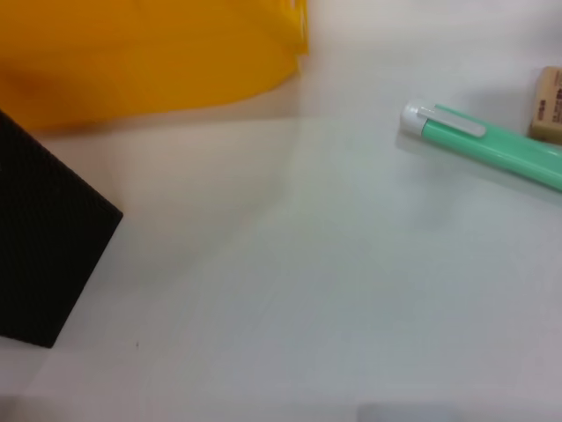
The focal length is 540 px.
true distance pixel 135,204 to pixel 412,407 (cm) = 16
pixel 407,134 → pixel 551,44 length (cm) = 8
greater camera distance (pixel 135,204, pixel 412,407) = pixel 135,204
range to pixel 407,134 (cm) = 26
